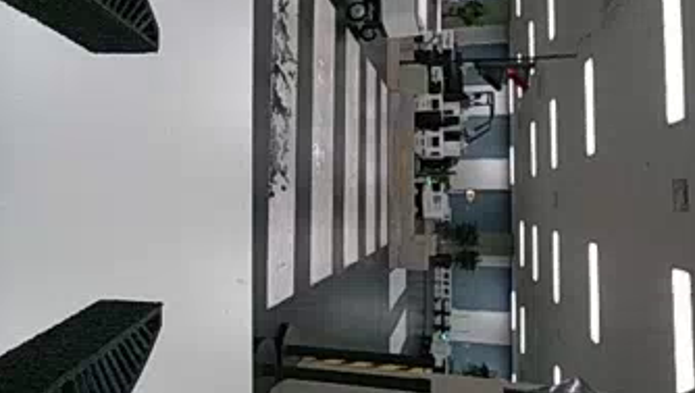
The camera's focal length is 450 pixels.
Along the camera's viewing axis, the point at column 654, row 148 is 4.09 m out.
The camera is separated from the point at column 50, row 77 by 0.32 m.
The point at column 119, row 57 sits 0.39 m from the camera.
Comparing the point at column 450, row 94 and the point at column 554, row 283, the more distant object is the point at column 450, row 94.
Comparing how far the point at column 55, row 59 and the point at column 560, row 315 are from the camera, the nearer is the point at column 55, row 59.
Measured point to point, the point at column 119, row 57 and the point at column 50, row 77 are 0.08 m apart.
